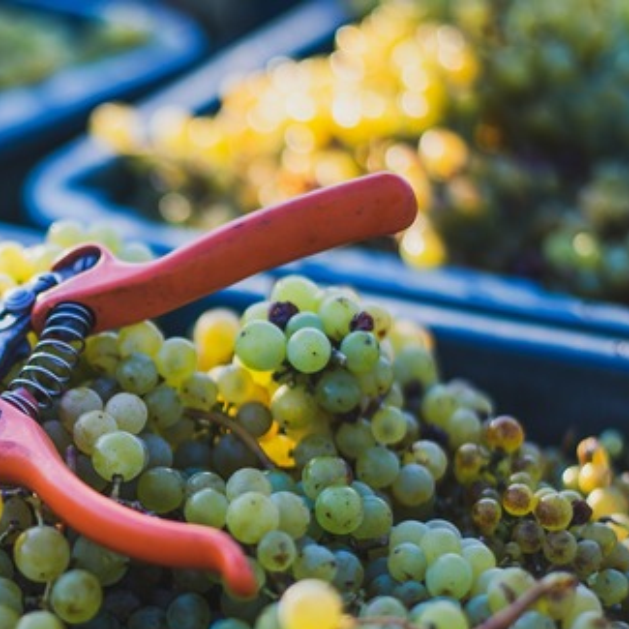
**Question:** Estimate the distance from the camera to the grape stem near (504,618). No need to be exact. Tell me briefly.
**Answer:** Maybe 593mm.

**Question:** Estimate the distance from the camera to the shear spring near (51,359). No need to be exact. Tell me briefly.
**Answer:** Maybe 684mm.

**Question:** Estimate the distance from the camera to the pruning shears near (59,347). No need to be exact. Tell me briefly.
**Answer:** Maybe 689mm.

